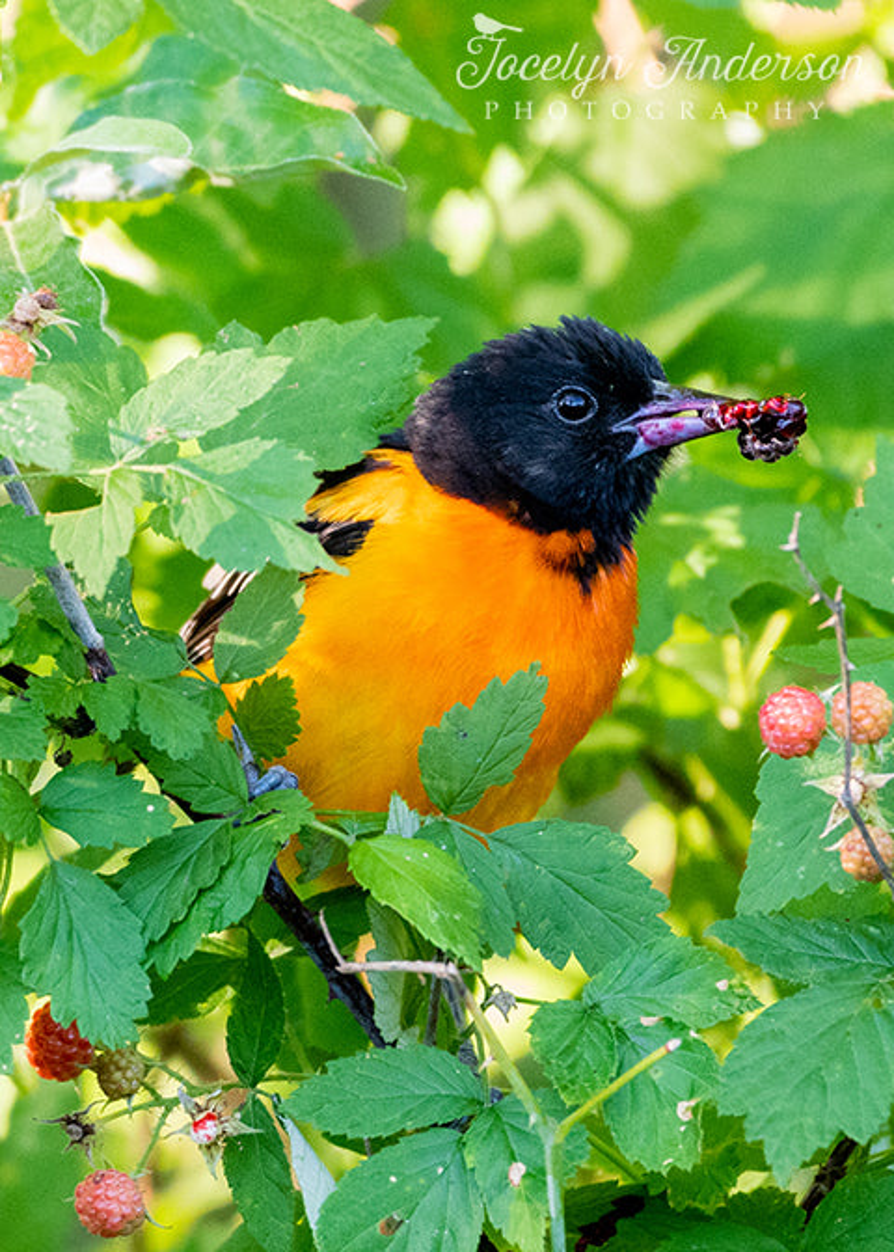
What's the length of the vector from the baltimore oriole at <481, 559> to the green leaf at <252, 125>?
(A) 7 centimetres
(B) 13 centimetres
(A) 7 centimetres
What's the length of the vector from the point at <812, 936> to the point at <429, 522>?
(A) 25 centimetres
(B) 12 centimetres
(C) 17 centimetres
(B) 12 centimetres
What's the length of the vector from the point at <628, 38> to the point at <647, 1014>?
(A) 21 centimetres
(B) 36 centimetres
(A) 21 centimetres
How far is the baltimore oriole from where the picture was taken?
(A) 22 centimetres
(B) 33 centimetres
(B) 33 centimetres
Looking at this photo, what's the depth of the green leaf at <252, 125>?
(A) 66 centimetres
(B) 30 centimetres
(C) 44 centimetres
(D) 20 centimetres
(B) 30 centimetres
What's the distance from my viewpoint to the point at <429, 522>?
(A) 33 centimetres
(B) 7 centimetres
(C) 15 centimetres
(D) 3 centimetres
(A) 33 centimetres
How far back from the lens is the point at <812, 936>?
(A) 23 centimetres
(B) 33 centimetres
(A) 23 centimetres
is the point at <628, 38> closer than 60 centimetres to the camera
(A) Yes
(B) No
(A) Yes
